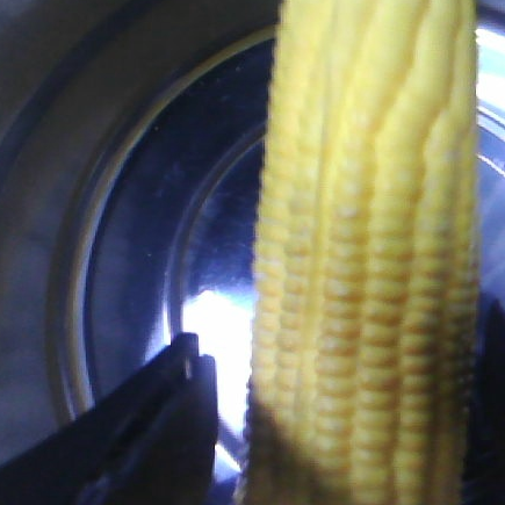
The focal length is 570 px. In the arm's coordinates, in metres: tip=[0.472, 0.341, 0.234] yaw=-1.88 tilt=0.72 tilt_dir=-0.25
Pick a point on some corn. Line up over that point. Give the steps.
Corn: pixel (365, 267)
Where the gripper would land: (349, 369)
Gap right in the image ≈ 0.005 m
Gap up in the image ≈ 0.014 m
Image right, in the arm's axes = (cos(yaw), sin(yaw)) = (cos(-1.88), sin(-1.88)) = (-0.304, -0.953)
Image up, in the arm's axes = (-sin(yaw), cos(yaw)) = (0.953, -0.304)
Move = gap right × image right + gap up × image up = 0.005 × (-0.304, -0.953) + 0.014 × (0.953, -0.304) = (0.012, -0.009) m
New position = tip + move = (0.472, 0.341) + (0.012, -0.009) = (0.484, 0.332) m
Length of the move = √(0.012² + (-0.009)²) = 0.015 m
Lined up before the move (within 0.02 m)? 0.015 < 0.02, so yes
